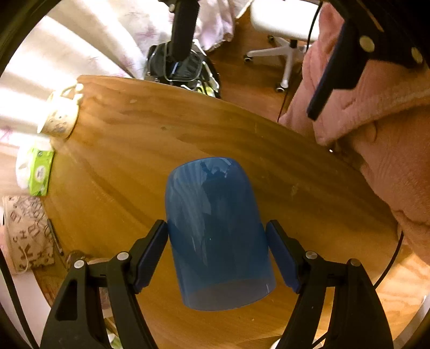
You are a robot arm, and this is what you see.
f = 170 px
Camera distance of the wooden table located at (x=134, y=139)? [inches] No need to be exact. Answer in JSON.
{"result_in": 8}
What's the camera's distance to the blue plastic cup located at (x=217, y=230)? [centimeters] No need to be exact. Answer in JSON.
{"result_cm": 9}
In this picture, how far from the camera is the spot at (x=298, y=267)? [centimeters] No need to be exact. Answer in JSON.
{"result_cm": 6}
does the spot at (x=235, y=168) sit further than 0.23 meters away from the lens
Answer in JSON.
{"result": false}
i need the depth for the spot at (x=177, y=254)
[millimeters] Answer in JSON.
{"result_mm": 94}
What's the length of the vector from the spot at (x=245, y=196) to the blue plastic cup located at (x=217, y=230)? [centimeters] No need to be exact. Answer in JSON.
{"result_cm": 3}
